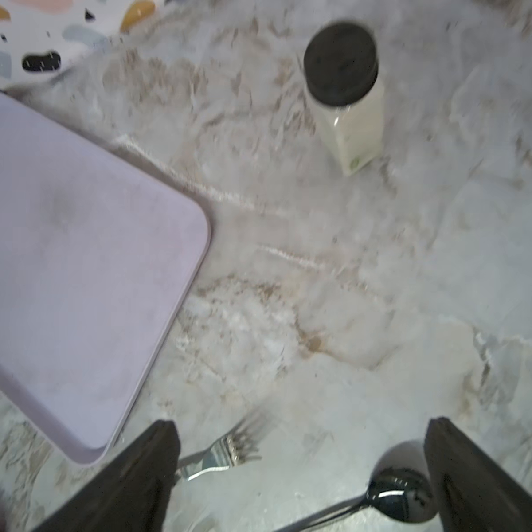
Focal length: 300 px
The gripper's remaining advance to be level with the white bottle is 13.7 cm.
Compared with the fingertips, the white bottle sits off to the side by 2.4 cm to the right.
The gripper's vertical error to the white bottle, expressed in its own frame, is 8.7 cm up.
